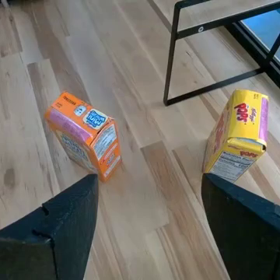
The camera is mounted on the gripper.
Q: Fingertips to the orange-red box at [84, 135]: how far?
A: 169 millimeters
